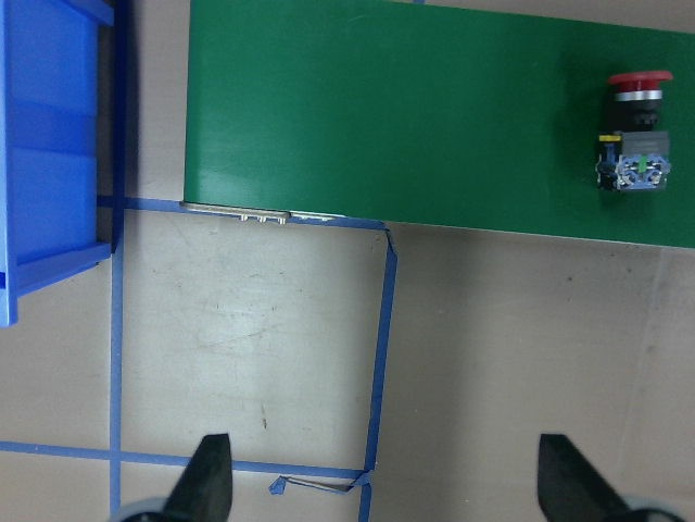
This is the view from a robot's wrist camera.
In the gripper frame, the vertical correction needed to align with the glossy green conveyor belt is 5.7 in up.
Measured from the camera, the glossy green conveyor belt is 14.2 in away.
